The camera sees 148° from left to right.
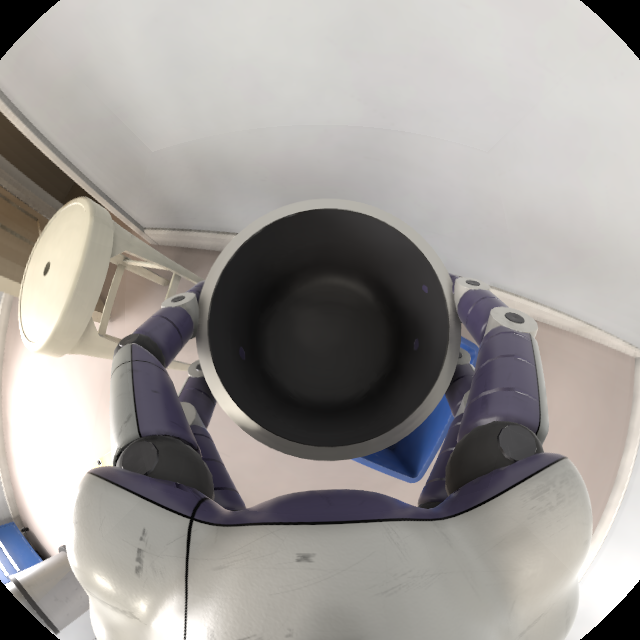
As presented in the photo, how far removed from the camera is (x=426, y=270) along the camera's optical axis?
0.551ft

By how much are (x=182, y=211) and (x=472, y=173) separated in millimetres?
597

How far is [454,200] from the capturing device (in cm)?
31.1

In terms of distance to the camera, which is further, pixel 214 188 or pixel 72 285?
pixel 214 188

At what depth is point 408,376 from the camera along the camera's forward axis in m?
0.200

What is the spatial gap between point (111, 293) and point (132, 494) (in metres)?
0.619

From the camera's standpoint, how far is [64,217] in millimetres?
220

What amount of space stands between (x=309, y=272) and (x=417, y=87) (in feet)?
0.793

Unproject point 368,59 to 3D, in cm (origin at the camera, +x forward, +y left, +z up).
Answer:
(14.0, -4.7, 25.0)

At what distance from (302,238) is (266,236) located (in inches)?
1.48

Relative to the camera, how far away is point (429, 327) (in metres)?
0.184

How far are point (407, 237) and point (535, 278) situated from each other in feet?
1.674

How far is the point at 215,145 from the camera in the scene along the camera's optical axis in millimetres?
290

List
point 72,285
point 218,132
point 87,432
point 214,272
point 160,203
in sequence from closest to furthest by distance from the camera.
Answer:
point 214,272, point 72,285, point 218,132, point 160,203, point 87,432

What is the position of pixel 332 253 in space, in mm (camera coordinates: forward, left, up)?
(240, -12, 66)

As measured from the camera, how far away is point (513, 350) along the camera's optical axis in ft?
0.243

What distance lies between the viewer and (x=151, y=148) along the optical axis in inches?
11.23

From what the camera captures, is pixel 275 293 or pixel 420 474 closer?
pixel 275 293

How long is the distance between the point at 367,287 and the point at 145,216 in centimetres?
65.3

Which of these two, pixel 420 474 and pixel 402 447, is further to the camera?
pixel 402 447

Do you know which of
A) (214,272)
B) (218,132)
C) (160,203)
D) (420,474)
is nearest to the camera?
(214,272)

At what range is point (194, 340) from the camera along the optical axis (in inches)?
24.82

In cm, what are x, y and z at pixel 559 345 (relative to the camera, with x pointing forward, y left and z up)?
(58.3, -84.4, -9.0)
